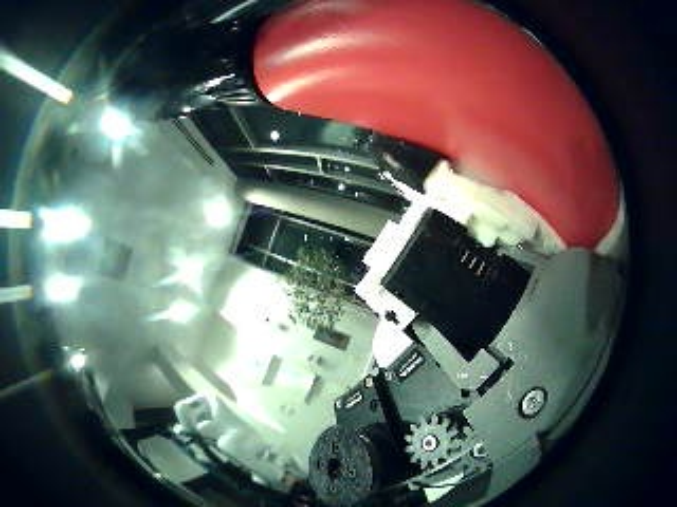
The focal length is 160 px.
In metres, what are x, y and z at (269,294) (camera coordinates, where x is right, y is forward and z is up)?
(-1.551, 3.549, -1.064)

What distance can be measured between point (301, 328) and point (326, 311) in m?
1.382

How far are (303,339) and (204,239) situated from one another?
327.2 cm

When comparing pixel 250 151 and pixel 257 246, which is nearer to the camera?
pixel 250 151

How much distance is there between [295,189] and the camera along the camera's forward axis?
306.0 centimetres

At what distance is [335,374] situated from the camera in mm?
2896

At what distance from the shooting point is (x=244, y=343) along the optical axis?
10.612 ft

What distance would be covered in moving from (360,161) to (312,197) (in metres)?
1.216

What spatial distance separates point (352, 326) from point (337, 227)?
7.726 ft

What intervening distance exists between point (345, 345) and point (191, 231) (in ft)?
13.697

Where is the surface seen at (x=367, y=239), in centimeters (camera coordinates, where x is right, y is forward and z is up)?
(76.0, 383.9, 24.0)

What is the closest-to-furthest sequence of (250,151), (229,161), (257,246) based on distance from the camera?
(250,151)
(229,161)
(257,246)

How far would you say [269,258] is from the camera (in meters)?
4.060

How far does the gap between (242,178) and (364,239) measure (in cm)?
333.8

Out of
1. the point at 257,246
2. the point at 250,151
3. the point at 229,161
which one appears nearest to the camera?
the point at 250,151

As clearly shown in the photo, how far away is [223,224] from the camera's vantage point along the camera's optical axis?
11.742ft

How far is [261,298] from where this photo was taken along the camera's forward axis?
352.4 centimetres

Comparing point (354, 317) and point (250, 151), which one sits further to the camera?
point (354, 317)

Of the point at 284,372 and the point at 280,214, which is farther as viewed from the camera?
the point at 280,214

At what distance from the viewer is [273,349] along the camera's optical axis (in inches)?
123.56

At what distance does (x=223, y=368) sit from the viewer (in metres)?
3.005

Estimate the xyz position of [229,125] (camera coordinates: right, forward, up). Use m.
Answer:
(-1.910, 2.059, 2.241)

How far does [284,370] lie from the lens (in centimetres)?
315.6
